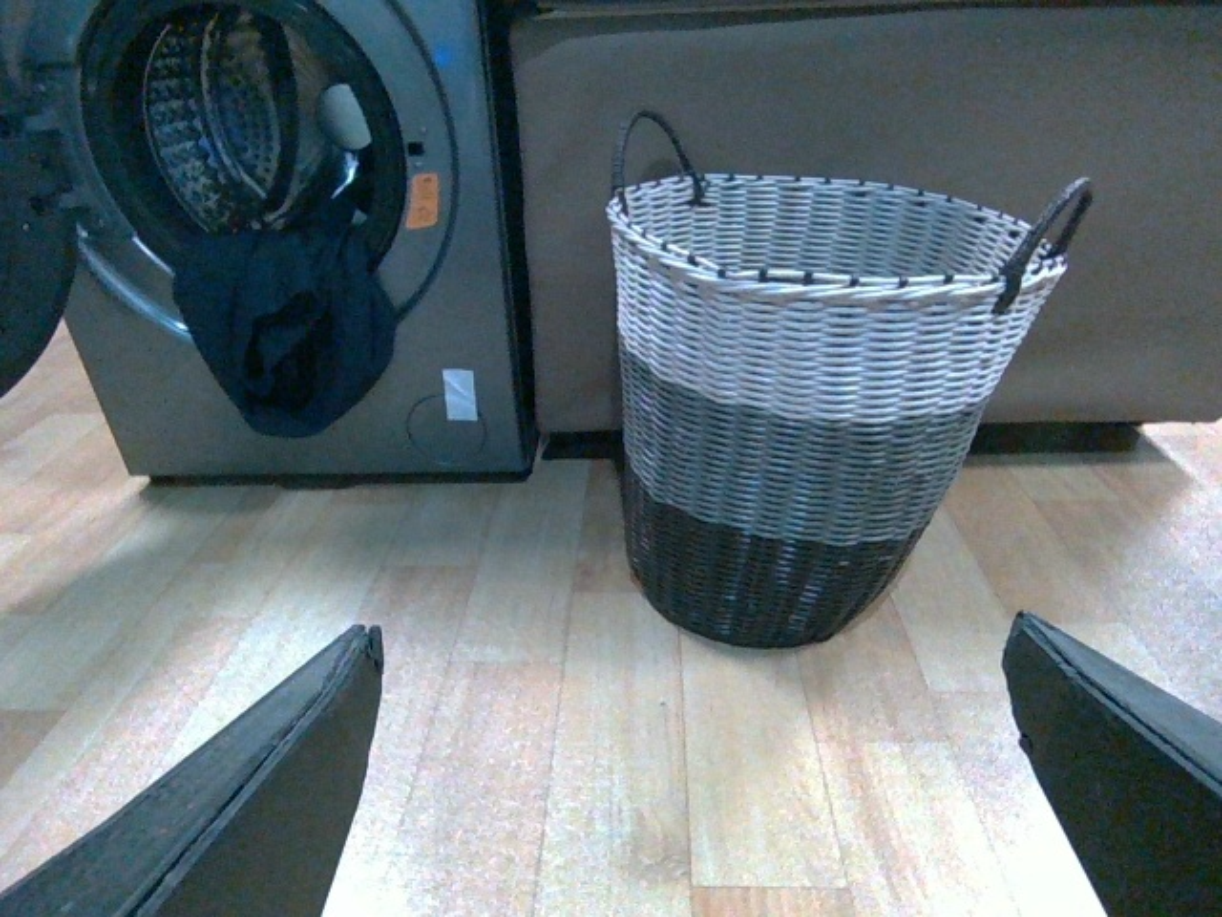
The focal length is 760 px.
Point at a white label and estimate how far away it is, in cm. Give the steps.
Pixel: (461, 381)
Endpoints: (458, 370), (463, 421)
Size in pixels = √((463 − 458)² + (421 − 370)²) = 51 px
Actual size ≈ 7.1 cm
Depth = focal length × actual size ÷ size in pixels = 760 × 7.1 ÷ 51 = 105.8 cm
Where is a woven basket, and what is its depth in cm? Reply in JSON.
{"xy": [821, 329], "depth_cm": 61.9}
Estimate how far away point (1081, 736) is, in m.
0.09
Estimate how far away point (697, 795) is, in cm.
67.4
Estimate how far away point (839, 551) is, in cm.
74.7
